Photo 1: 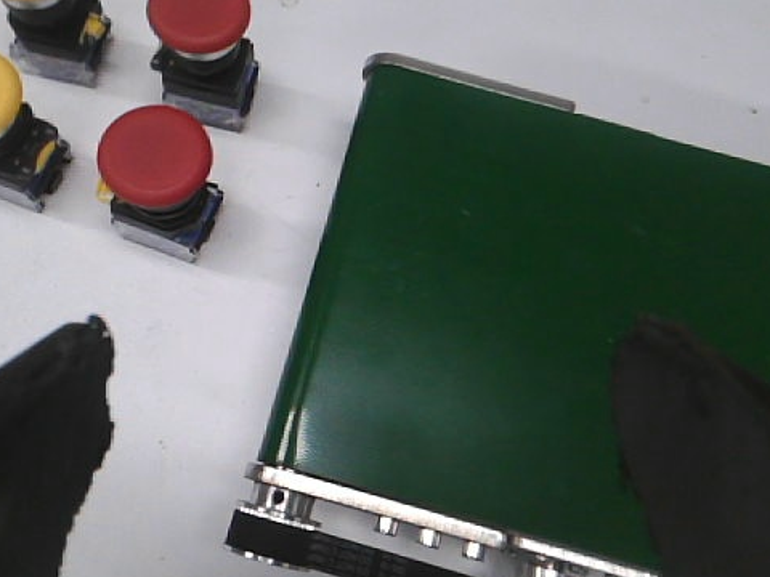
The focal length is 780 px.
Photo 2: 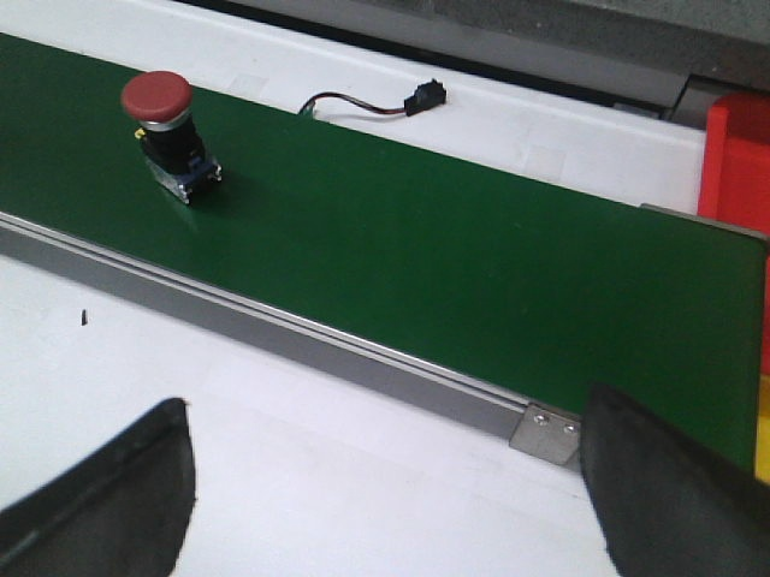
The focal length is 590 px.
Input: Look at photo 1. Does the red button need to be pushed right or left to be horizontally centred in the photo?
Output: right
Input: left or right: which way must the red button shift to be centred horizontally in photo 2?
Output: right
